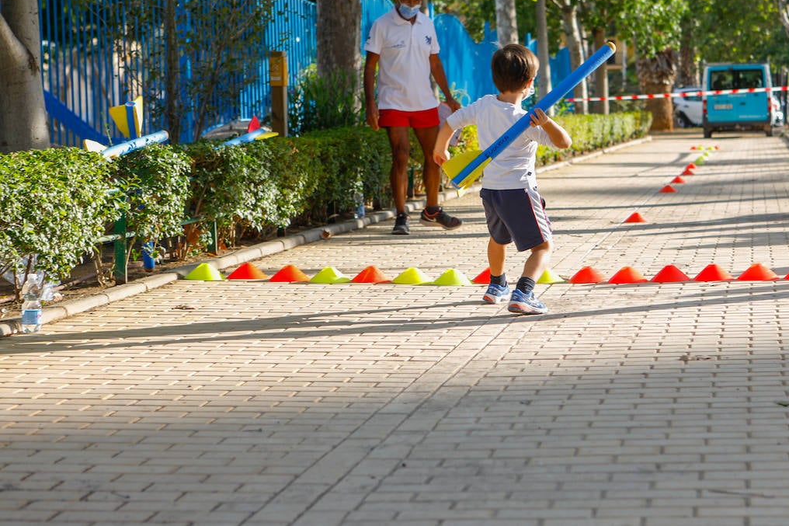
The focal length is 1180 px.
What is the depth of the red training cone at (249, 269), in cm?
839.1
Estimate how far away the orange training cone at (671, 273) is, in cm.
810.9
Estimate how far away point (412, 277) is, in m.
8.09
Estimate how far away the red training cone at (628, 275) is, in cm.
804.7
